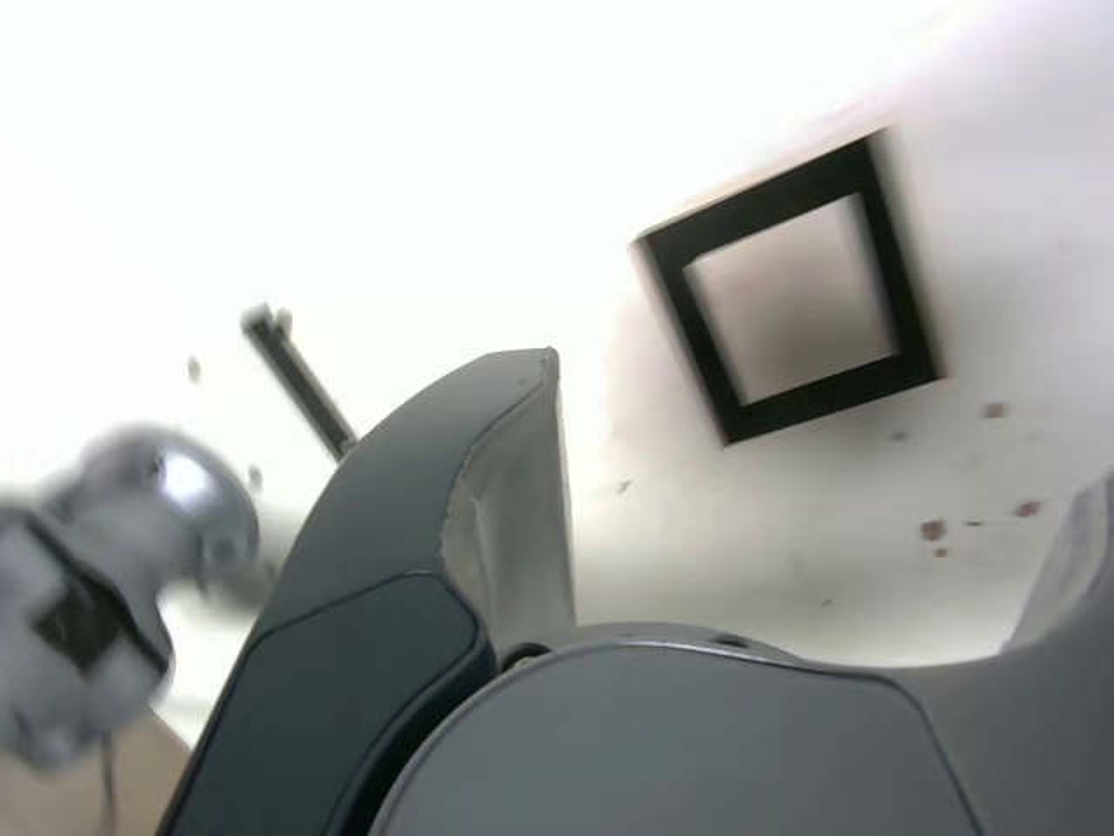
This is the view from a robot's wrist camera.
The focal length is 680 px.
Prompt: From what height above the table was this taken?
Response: approx. 27.9 centimetres

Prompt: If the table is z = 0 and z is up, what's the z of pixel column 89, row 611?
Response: approx. 9.0 centimetres

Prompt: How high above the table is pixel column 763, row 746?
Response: approx. 24.3 centimetres

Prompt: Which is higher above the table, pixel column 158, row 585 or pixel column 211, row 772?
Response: pixel column 211, row 772

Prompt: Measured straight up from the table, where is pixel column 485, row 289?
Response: approx. 0.0 centimetres

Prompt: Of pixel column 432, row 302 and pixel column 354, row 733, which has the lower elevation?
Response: pixel column 432, row 302

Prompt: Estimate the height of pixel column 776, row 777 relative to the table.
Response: approx. 24.5 centimetres

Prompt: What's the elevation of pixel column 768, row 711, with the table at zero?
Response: approx. 24.0 centimetres

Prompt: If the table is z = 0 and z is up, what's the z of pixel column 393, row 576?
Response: approx. 22.7 centimetres

